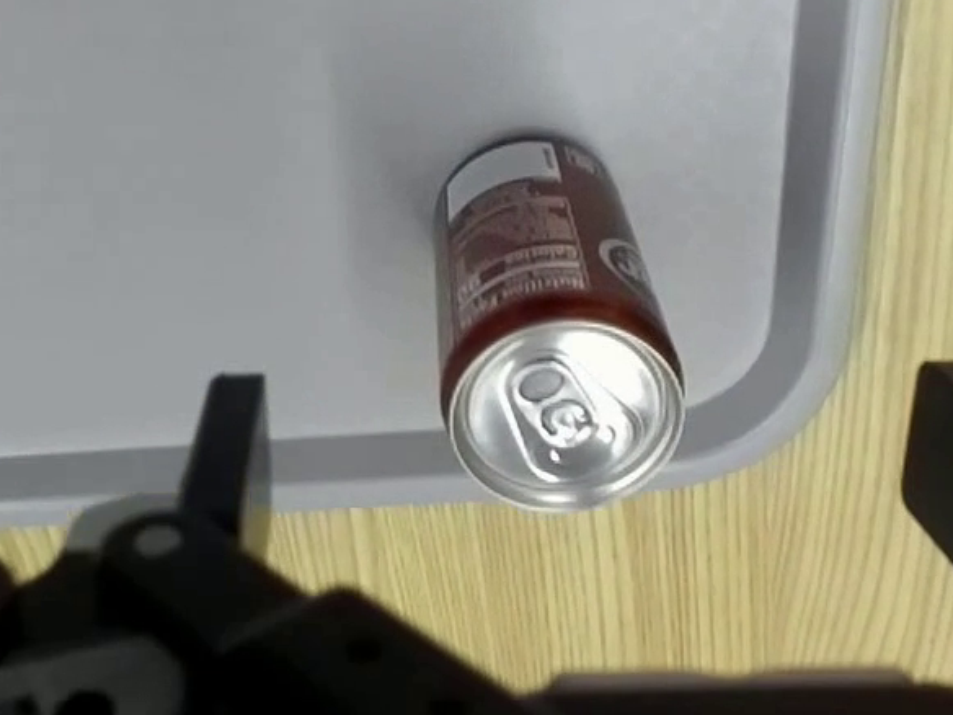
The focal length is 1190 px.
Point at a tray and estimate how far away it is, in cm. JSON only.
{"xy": [44, 35], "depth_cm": 34.0}
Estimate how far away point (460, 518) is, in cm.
42.9
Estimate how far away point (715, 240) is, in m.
0.368
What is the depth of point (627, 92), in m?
0.344
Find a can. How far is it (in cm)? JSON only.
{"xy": [536, 262], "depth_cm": 28.4}
